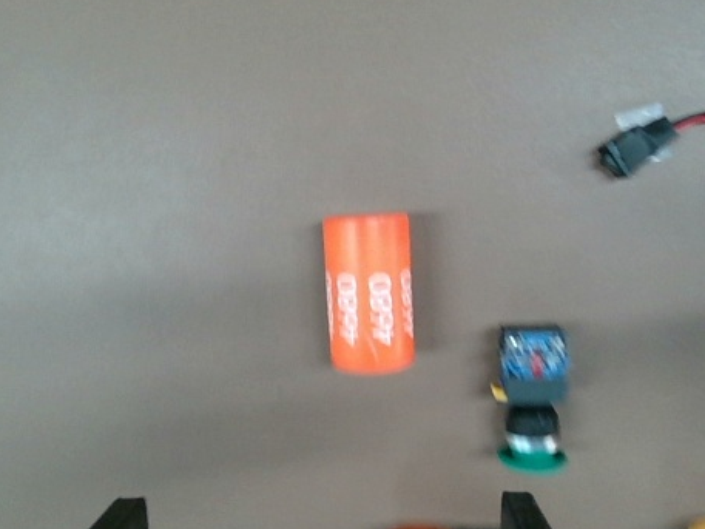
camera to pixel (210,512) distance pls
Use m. Approximately 0.371 m
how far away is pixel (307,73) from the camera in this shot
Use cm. Approximately 33.7 cm
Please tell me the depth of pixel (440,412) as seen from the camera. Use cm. Approximately 35.1 cm
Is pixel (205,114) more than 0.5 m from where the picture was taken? Nope
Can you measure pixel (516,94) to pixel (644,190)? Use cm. Approximately 8.8 cm
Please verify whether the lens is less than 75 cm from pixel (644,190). Yep
